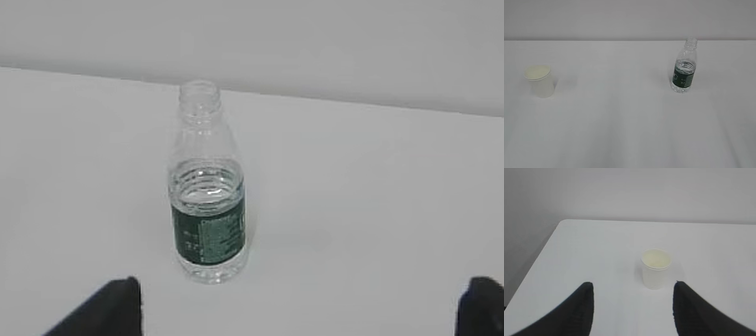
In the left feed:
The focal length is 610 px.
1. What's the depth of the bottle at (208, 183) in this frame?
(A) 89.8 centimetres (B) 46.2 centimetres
B
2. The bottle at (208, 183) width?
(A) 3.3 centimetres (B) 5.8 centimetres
B
